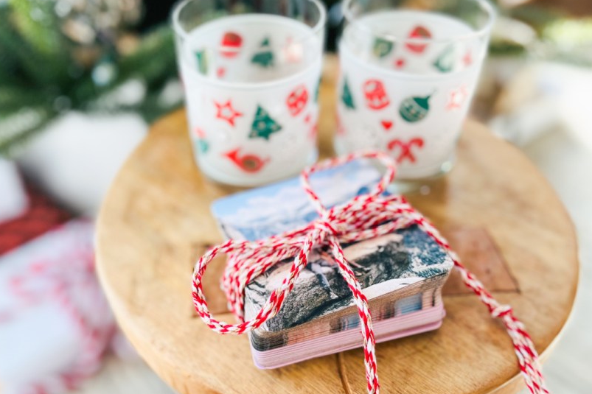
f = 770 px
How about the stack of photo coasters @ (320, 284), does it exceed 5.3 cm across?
Yes
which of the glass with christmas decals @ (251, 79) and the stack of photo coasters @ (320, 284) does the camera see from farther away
The glass with christmas decals
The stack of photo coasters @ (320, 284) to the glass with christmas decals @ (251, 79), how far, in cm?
14.3 cm
